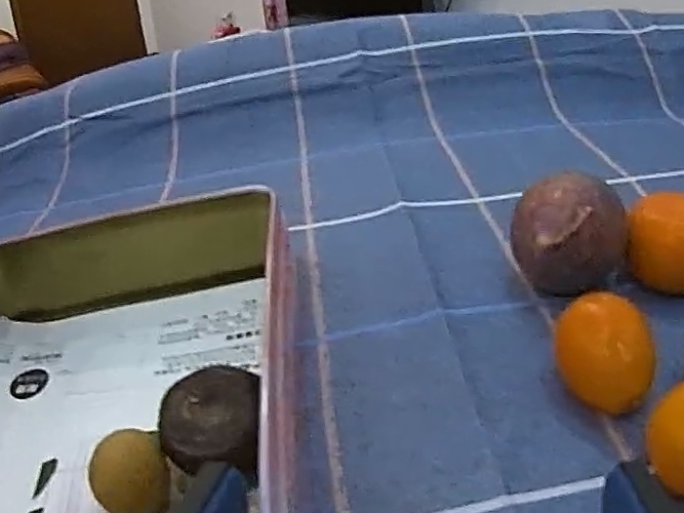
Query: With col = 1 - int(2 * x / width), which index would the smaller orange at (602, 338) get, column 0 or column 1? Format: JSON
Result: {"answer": "column 0"}
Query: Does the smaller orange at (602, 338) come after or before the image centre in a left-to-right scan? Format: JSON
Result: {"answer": "after"}
